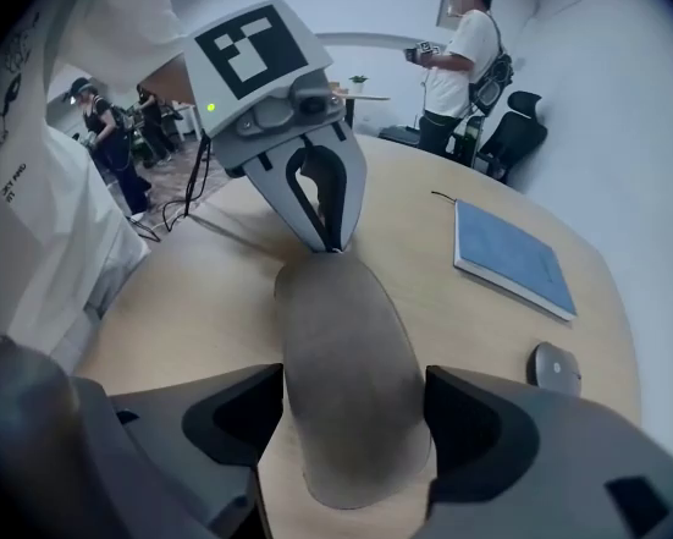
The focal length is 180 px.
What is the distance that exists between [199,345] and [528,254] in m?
0.396

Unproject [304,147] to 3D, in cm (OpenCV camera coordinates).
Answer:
(-2.6, -9.3, 12.8)

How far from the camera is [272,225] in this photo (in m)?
0.215

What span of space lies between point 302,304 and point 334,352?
33 mm

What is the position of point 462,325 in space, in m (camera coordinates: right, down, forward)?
(0.116, 0.052, 0.144)

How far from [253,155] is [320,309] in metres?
0.116

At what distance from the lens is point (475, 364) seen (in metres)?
0.123

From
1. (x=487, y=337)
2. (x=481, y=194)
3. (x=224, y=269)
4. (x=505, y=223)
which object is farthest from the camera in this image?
(x=481, y=194)

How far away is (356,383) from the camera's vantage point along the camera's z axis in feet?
0.228

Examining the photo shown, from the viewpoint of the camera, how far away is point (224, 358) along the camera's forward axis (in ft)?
0.422

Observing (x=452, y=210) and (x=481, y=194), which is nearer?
(x=452, y=210)

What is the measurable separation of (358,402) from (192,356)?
146mm

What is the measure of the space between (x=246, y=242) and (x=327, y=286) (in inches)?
5.58

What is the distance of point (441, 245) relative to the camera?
203 mm

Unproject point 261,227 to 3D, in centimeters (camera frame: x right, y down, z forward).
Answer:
(-8.8, -4.9, 21.2)

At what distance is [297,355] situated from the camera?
0.281 ft

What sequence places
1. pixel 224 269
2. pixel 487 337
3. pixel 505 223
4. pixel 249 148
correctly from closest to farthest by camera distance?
1. pixel 249 148
2. pixel 487 337
3. pixel 224 269
4. pixel 505 223

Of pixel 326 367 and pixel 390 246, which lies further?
pixel 390 246

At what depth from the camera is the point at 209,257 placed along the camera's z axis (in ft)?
0.611

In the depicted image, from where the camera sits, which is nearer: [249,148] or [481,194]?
[249,148]

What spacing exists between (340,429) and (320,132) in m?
0.185

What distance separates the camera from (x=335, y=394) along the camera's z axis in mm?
69

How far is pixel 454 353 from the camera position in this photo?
0.427ft
